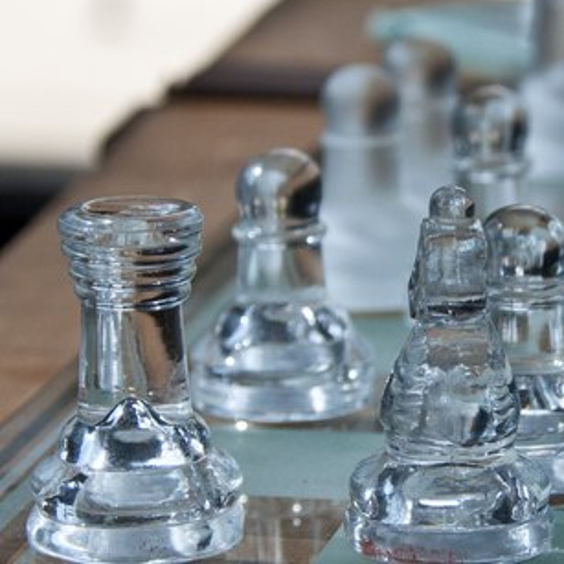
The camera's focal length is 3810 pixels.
The chess piece base at [283, 388] is at a depth of 0.533 meters.
Between pixel [357, 269] and pixel [94, 241], the lens is nearest to pixel [94, 241].
Measured from the camera, pixel [190, 451] is 0.476 meters away.
From the lens, pixel [59, 403] is about 0.527 meters away.
From pixel [94, 241] to the chess piece base at [283, 388] it is 0.068 meters.
The distance separating pixel [357, 269] and pixel [59, 403] is roughly 0.083 meters.
